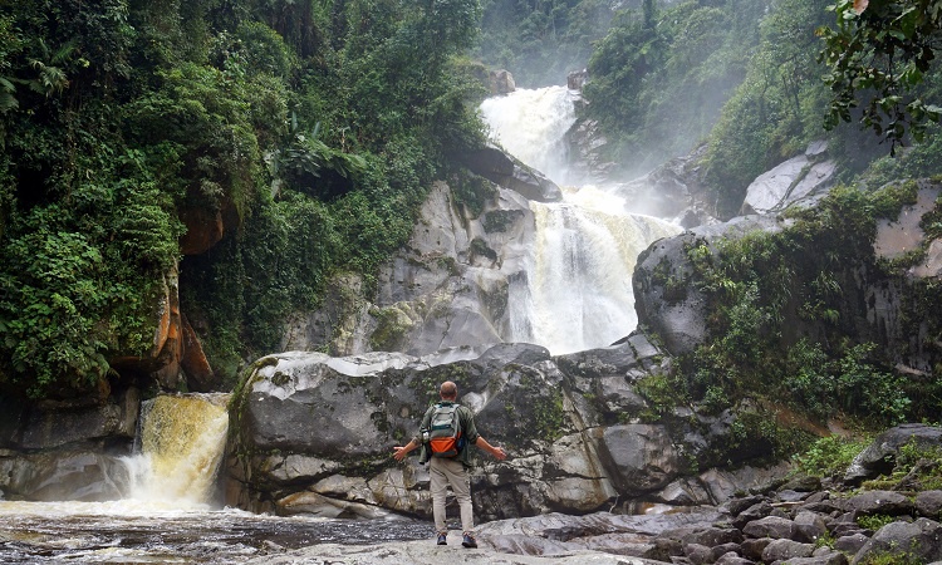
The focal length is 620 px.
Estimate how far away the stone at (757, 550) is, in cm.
647.7
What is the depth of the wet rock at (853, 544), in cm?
575.8
